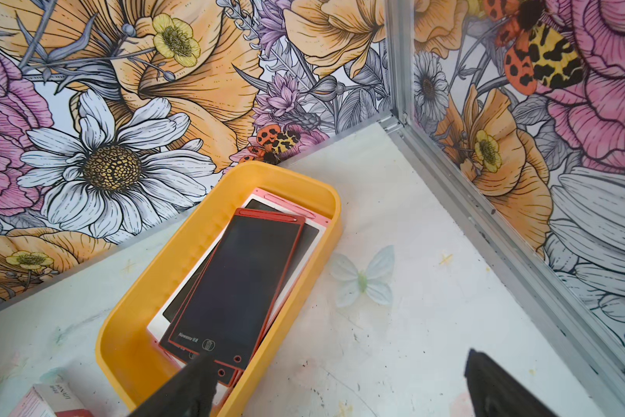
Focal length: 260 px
Before approaching the storage box at (135, 364), the arm must first move 29.7 cm to the left and 25.6 cm down.
